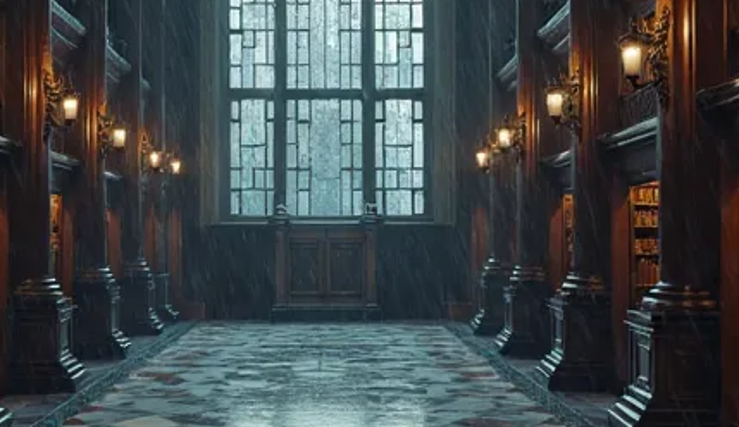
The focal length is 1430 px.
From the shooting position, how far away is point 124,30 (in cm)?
2267

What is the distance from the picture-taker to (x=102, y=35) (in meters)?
19.1

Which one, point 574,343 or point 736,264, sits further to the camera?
point 574,343

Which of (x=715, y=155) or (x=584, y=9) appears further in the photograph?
(x=584, y=9)

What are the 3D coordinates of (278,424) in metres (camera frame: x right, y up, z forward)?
(-0.84, -1.93, 13.22)

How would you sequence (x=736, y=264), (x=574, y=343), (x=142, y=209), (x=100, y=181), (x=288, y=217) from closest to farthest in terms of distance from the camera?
(x=736, y=264)
(x=574, y=343)
(x=100, y=181)
(x=142, y=209)
(x=288, y=217)

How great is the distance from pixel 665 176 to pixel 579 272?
3.62m

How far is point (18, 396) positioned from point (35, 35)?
3.89 m

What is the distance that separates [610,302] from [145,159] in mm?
10320

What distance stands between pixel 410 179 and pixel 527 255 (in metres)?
8.64

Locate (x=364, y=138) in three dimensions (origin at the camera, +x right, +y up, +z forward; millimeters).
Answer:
(-107, 1490, 28304)

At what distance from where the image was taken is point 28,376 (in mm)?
15283

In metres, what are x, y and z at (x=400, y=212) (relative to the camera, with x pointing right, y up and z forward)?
(0.60, 0.03, 28.24)

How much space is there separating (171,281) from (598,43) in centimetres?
1344

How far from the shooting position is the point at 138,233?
2279cm

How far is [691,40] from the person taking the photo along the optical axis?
12.0 meters

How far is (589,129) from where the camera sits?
15.6 m

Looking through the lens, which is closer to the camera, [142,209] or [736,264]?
[736,264]

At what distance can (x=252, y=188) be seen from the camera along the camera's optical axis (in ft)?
93.0

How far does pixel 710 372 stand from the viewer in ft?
39.6

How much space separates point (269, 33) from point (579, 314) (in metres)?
14.5

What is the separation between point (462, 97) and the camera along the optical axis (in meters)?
27.9

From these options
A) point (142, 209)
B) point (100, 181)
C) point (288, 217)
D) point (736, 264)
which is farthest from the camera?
point (288, 217)
